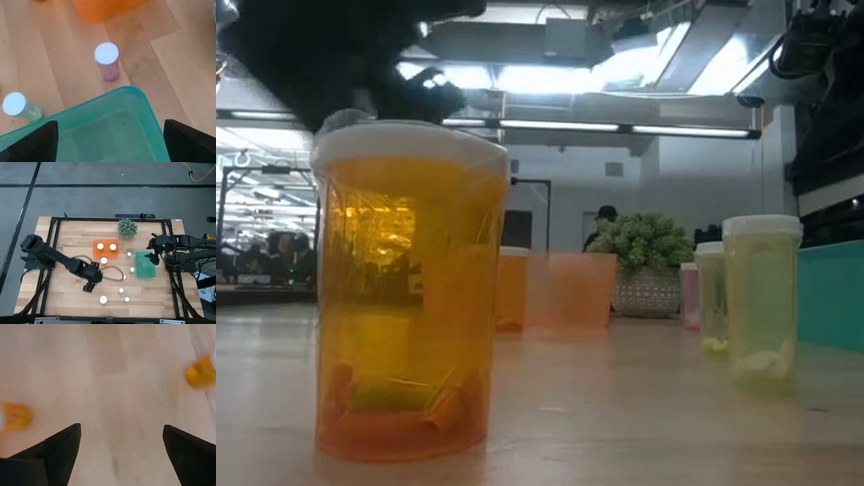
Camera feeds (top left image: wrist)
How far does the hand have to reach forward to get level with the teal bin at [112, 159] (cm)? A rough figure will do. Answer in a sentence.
The teal bin at [112, 159] lies ahead of the gripper tips, along the gripper axis, by 11 centimeters.
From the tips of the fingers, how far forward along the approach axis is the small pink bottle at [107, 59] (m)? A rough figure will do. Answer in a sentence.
The along-axis distance from the fingertips to the small pink bottle at [107, 59] works out to 0.13 meters.
